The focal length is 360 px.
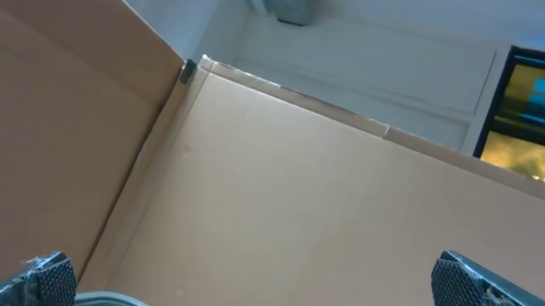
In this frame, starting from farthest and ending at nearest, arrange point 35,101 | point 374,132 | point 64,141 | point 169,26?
point 169,26
point 374,132
point 64,141
point 35,101

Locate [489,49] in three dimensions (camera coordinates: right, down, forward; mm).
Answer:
(1338, -639, 2215)

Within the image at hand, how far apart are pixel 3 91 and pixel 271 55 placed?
230.6 cm

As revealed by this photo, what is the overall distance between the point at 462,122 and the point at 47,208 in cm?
221.1

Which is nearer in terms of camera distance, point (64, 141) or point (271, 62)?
point (64, 141)

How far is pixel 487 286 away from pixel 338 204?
0.730 metres

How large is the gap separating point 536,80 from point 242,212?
213.4 centimetres

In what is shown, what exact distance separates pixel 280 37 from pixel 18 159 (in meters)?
2.363

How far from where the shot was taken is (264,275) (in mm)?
796

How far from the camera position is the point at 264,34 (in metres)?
2.763

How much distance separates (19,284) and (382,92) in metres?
2.462

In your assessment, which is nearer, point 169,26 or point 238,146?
point 238,146

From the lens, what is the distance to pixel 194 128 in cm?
90.6

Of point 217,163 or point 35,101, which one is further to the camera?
point 217,163

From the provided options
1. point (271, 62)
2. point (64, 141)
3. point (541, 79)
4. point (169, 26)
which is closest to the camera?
point (64, 141)

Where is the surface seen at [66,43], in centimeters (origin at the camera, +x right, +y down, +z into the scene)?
(-35.8, -19.1, 59.3)

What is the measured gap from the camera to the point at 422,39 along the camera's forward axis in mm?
2353

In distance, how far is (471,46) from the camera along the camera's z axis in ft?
7.380

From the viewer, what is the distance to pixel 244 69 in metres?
2.749

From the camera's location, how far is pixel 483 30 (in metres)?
2.135

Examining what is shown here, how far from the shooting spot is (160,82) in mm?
838

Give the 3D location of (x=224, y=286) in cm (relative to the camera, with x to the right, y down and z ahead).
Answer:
(-10.9, 30.4, 80.9)

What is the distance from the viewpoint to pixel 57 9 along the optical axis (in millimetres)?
560
